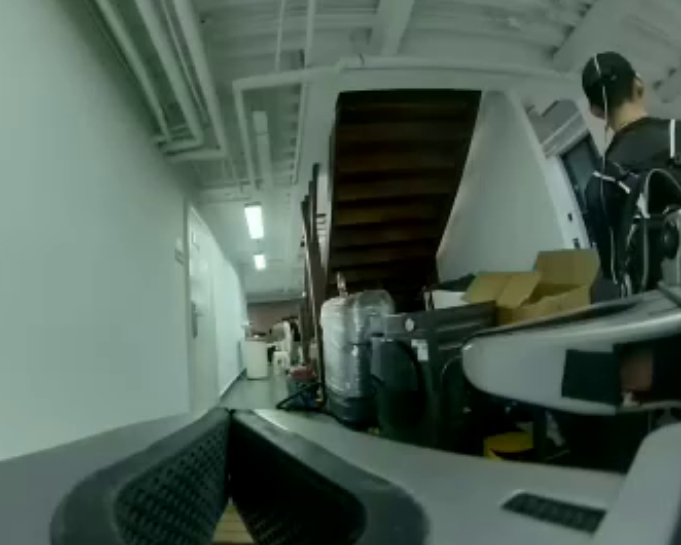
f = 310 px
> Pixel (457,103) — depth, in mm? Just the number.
2312
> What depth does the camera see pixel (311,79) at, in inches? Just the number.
67
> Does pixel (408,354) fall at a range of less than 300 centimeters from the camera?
yes
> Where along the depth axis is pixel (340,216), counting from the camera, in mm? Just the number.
2868
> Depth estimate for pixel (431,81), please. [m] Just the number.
1.91
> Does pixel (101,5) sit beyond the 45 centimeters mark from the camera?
yes
